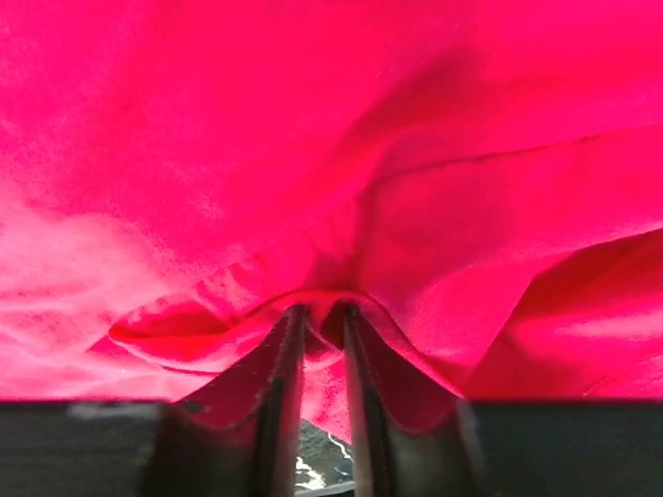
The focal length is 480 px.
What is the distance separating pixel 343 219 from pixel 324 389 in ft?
0.24

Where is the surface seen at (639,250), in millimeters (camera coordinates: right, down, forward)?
(84, 1, 130)

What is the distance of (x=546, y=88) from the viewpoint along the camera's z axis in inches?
3.84

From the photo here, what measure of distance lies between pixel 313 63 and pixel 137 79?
1.36 inches

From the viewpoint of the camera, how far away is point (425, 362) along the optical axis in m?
0.14

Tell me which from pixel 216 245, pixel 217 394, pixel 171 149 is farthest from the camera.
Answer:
pixel 216 245

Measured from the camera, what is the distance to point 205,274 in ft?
0.44

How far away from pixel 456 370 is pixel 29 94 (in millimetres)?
133

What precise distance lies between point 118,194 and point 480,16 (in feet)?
0.28

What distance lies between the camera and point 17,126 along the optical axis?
0.314ft

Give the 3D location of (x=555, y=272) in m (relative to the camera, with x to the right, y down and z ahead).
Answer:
(0.066, 0.007, 0.141)

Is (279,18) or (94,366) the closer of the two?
(279,18)

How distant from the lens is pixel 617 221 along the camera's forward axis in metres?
0.11

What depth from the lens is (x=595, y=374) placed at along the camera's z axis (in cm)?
15.3

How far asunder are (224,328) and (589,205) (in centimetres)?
10.9

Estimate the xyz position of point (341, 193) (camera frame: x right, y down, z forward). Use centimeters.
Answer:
(0.2, -1.3, 11.5)

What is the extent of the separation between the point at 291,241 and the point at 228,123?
3.9 centimetres

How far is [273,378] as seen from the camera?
0.09 metres

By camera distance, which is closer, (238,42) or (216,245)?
(238,42)

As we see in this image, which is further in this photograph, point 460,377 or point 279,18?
point 460,377

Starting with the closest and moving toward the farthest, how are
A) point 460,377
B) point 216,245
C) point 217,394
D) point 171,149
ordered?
point 217,394
point 171,149
point 216,245
point 460,377

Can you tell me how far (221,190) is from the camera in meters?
0.11

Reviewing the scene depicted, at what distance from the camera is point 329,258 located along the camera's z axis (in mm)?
133
